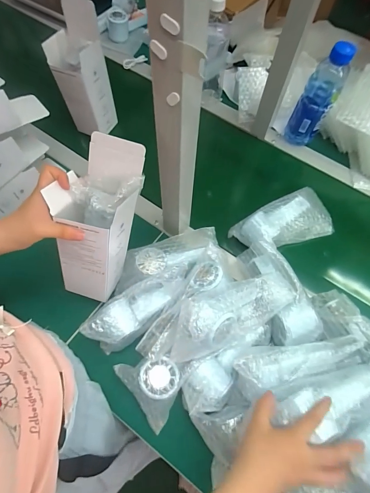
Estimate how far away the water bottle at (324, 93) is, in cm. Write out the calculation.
Opposite edges: (347, 41), (294, 144)
True span ≈ 25.0 cm
Span in the image = √((347 − 294)² + (144 − 41)²) = 116 px
Focal length ≈ 280 px
Distance from the camera = focal length × true span ÷ span in the image = 280 × 25.0 ÷ 116 = 60.3 cm
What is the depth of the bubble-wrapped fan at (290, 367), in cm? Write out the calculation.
Opposite edges: (236, 386), (356, 337)
True span ≈ 19.1 cm
Span in the image = √((356 − 236)² + (386 − 337)²) = 130 px
Distance from the camera = focal length × true span ÷ span in the image = 280 × 19.1 ÷ 130 = 41.1 cm
